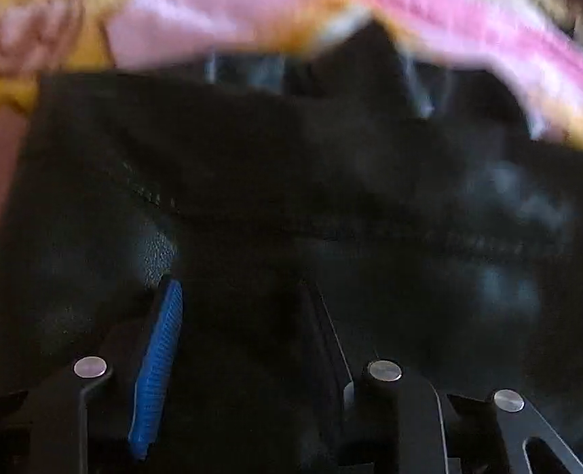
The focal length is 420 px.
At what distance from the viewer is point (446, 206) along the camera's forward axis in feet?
0.501

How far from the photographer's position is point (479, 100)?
10.51 inches

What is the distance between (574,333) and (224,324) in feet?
0.521

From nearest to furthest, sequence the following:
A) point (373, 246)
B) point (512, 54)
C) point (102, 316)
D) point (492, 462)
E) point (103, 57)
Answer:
point (492, 462) < point (102, 316) < point (373, 246) < point (103, 57) < point (512, 54)

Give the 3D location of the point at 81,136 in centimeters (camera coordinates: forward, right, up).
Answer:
(12.8, -7.2, 3.4)

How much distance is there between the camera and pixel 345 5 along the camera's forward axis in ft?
1.049

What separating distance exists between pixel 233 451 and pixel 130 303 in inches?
1.91

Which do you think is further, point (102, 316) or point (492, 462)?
point (102, 316)

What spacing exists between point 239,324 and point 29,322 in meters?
0.058

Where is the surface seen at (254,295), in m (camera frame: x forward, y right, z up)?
(0.122, -0.011, -0.017)

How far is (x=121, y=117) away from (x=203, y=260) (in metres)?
0.061

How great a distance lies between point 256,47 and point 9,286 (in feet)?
0.698

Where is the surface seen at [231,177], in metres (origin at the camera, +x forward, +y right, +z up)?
(0.133, -0.019, 0.019)

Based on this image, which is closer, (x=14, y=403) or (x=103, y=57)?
(x=14, y=403)

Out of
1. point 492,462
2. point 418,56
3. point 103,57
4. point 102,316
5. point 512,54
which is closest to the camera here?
point 492,462

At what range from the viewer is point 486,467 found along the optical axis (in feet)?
0.205

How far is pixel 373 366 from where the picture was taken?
8.1 centimetres

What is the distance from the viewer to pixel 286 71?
21.3cm

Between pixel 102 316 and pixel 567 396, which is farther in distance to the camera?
pixel 567 396

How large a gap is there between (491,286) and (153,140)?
0.137 meters

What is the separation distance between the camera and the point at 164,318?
0.095m

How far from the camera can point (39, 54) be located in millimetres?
186

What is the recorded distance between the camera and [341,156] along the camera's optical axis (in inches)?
5.76
